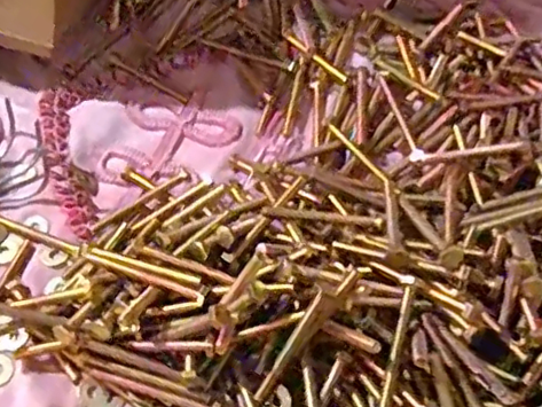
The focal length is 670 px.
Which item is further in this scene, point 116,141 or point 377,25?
point 377,25

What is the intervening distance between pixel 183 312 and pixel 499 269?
0.804 ft

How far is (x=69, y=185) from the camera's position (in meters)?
0.62

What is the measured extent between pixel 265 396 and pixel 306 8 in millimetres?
483

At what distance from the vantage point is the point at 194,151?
0.67 meters

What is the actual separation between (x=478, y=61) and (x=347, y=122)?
168 millimetres

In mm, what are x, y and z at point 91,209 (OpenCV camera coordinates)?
(-171, 5, 617)

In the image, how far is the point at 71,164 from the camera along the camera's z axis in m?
0.64

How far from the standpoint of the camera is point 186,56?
76.1 cm

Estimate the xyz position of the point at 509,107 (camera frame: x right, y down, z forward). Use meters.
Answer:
(0.230, -0.094, 0.710)

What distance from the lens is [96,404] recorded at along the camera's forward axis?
1.658ft

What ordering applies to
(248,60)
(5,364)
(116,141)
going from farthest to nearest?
(248,60) → (116,141) → (5,364)

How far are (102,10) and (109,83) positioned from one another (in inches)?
4.51

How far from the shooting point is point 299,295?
20.55 inches

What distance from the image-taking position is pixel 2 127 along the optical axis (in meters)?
0.67

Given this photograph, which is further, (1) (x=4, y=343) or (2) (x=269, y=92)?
(2) (x=269, y=92)

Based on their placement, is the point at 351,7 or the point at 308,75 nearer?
the point at 308,75

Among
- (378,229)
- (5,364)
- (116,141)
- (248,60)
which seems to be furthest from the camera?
(248,60)

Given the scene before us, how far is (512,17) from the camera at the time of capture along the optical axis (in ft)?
2.77

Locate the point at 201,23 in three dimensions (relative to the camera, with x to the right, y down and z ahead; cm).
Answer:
(-8.4, -21.1, 79.1)

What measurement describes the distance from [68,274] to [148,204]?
9.9cm

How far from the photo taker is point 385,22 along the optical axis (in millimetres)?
815

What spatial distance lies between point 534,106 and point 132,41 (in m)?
0.43
